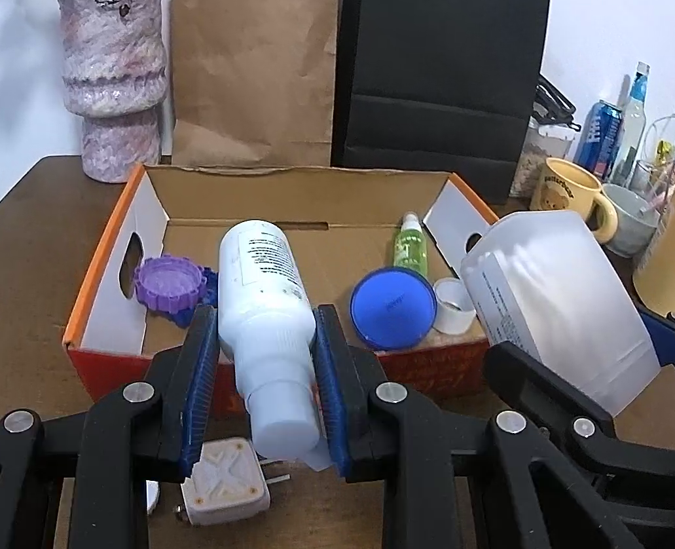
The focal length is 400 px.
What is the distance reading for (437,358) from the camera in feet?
0.76

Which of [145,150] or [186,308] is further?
[145,150]

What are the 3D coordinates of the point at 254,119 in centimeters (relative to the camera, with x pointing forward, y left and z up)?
(45.1, 9.7, 18.5)

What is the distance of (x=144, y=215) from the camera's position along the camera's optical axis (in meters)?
0.32

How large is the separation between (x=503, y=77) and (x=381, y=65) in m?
0.16

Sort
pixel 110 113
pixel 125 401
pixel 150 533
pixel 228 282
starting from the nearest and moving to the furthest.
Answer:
1. pixel 125 401
2. pixel 228 282
3. pixel 150 533
4. pixel 110 113

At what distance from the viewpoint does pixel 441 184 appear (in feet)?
1.39

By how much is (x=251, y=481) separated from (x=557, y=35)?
2.313 feet

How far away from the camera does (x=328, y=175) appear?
0.39 m

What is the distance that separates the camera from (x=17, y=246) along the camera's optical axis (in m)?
0.31

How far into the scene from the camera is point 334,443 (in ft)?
0.26

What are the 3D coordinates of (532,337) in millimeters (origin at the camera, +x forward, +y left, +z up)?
(124, -66, -23)

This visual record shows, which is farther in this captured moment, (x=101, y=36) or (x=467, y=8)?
(x=467, y=8)

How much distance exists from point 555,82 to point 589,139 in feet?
0.45

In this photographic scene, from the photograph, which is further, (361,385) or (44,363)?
(44,363)

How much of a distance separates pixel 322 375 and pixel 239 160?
0.43 metres

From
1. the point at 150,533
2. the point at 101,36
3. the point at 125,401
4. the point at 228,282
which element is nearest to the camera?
the point at 125,401

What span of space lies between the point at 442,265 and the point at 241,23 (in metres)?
0.35

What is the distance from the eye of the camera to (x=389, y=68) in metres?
0.41

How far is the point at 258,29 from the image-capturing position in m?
0.39

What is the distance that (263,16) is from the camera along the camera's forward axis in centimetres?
38.6

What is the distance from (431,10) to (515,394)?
0.41 meters

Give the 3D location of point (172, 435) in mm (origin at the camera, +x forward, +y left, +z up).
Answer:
(69, 30, -32)
